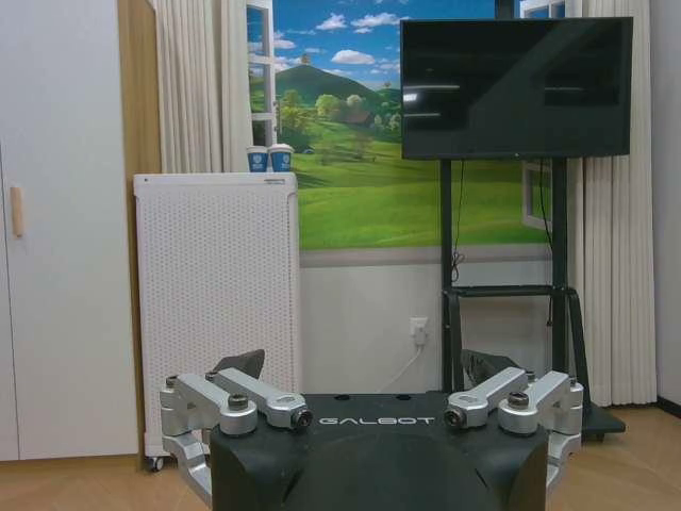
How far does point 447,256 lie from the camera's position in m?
1.881

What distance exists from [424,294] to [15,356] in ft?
5.361

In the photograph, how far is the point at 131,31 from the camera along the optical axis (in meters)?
1.500

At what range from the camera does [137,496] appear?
1.358 meters

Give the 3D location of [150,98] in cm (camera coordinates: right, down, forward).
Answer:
(-76.8, -65.5, 166.8)

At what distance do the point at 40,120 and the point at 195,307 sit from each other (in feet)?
2.643

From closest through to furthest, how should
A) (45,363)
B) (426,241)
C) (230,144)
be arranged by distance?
(45,363) < (230,144) < (426,241)

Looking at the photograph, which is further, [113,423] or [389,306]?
[389,306]

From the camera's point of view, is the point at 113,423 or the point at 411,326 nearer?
the point at 113,423

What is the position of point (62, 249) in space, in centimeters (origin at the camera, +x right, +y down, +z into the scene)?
(-95.6, -4.1, 141.9)

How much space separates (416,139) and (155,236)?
1079 mm

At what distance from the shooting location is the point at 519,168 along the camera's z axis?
6.556 ft

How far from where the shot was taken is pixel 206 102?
1768mm

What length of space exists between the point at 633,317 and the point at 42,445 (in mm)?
2472

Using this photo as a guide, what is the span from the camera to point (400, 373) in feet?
6.662

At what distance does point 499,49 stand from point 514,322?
48.51 inches

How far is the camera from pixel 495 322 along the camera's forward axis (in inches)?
80.34

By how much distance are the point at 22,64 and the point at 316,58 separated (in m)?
1.121

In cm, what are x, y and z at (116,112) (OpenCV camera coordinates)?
(-76.5, -50.7, 140.9)

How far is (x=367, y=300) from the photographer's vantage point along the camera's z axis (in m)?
2.000

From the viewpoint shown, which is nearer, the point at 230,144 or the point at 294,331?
the point at 294,331

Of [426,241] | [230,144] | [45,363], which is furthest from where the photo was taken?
[426,241]

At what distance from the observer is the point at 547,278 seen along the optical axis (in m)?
2.041
